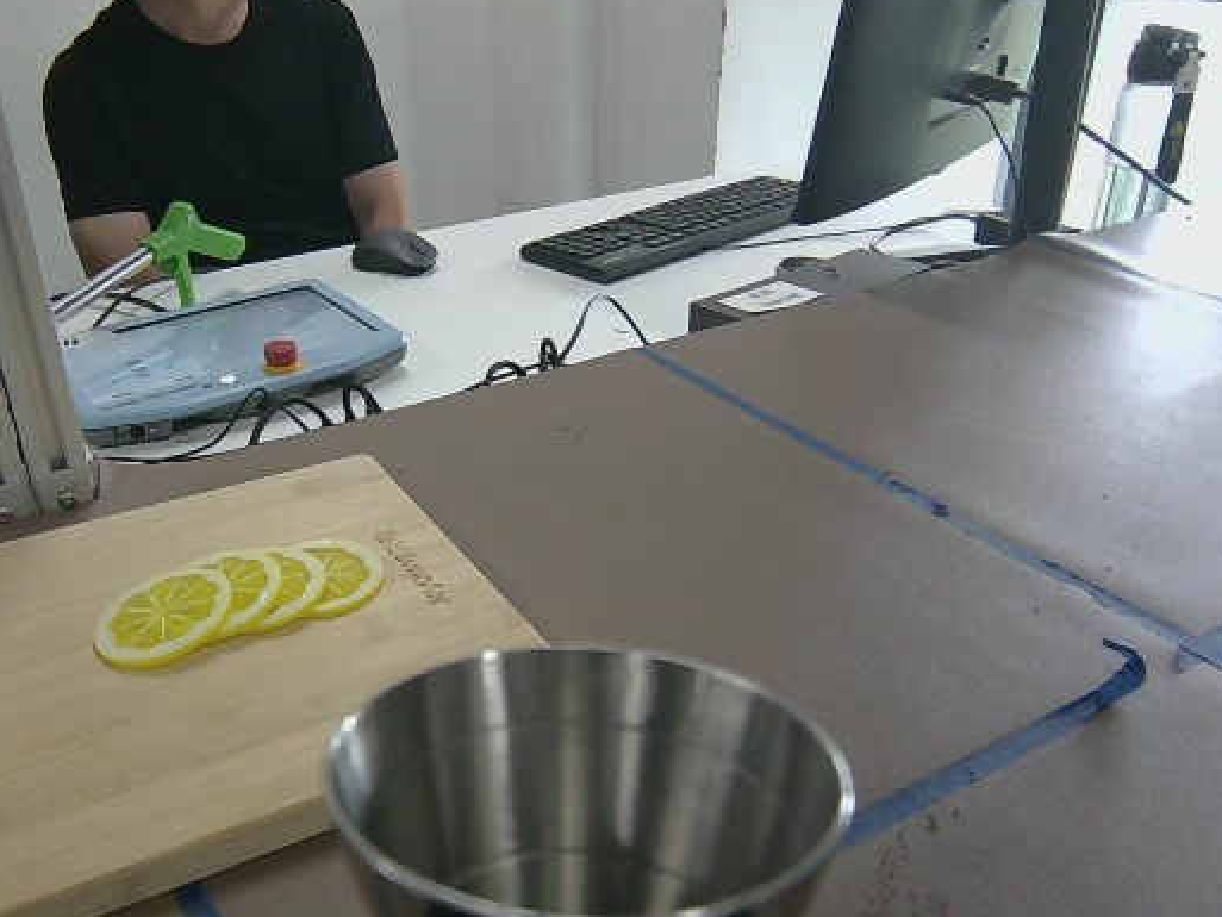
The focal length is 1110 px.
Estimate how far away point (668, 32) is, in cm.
226.4
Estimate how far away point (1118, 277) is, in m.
0.845
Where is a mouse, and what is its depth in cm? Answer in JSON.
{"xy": [387, 251], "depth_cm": 126.1}
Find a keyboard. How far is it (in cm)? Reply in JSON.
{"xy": [634, 241], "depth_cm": 126.5}
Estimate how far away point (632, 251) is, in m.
1.239
